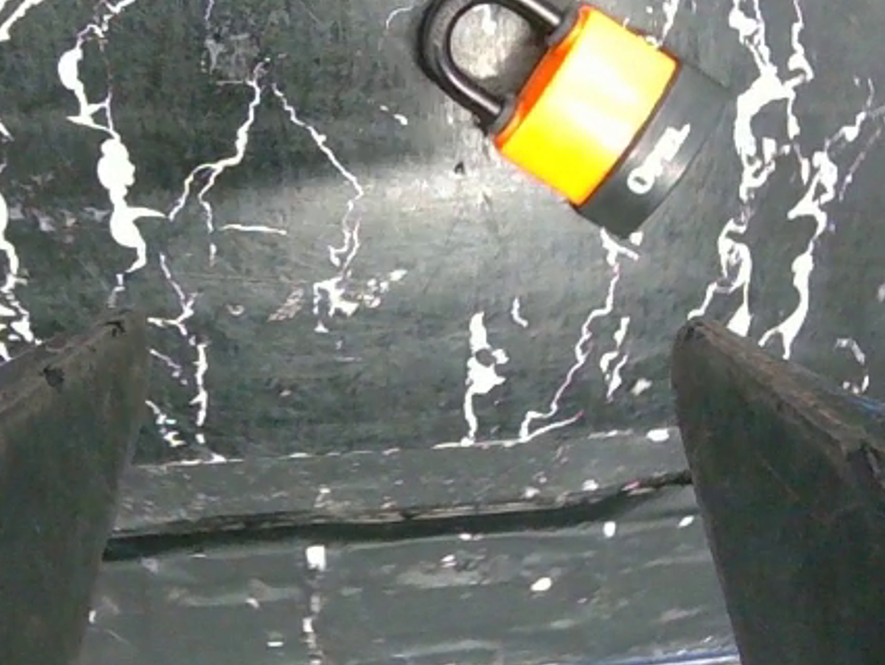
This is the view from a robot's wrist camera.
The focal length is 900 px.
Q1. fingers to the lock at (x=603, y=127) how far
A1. about 90 millimetres

